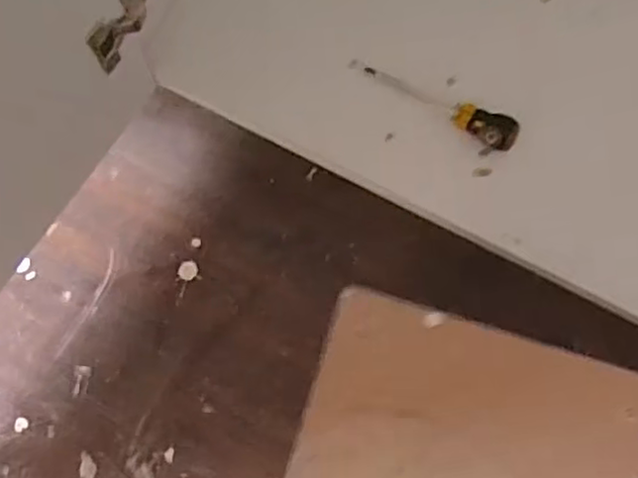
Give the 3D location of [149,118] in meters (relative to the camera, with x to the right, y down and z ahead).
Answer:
(-0.191, -0.135, 0.787)

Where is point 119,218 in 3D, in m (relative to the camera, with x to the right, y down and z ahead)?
(-0.219, -0.023, 0.758)

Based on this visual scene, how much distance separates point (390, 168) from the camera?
68.0 cm

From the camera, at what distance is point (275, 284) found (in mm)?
745

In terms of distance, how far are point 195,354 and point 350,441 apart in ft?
0.972

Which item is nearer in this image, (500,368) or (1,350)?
(500,368)

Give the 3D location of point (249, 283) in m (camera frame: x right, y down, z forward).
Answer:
(-0.075, 0.048, 0.744)

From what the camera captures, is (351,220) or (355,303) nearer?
(355,303)

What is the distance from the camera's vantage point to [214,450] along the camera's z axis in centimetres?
69.6

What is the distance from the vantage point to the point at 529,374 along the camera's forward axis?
470mm

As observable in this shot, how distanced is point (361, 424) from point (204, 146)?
1.354ft

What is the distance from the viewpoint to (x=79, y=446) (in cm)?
69.2

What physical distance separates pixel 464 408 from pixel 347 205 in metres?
0.342

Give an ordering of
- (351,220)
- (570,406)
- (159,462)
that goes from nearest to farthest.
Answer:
(570,406) < (159,462) < (351,220)

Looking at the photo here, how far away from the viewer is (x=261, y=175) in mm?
770

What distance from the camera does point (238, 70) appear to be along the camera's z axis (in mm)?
725

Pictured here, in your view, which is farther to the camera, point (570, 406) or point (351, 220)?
point (351, 220)

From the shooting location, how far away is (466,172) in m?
0.685

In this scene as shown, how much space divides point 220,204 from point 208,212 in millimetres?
16

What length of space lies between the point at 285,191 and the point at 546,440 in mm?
404

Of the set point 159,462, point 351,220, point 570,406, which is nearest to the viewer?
point 570,406

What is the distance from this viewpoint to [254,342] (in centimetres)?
72.8

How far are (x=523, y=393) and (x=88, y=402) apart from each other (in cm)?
45.1
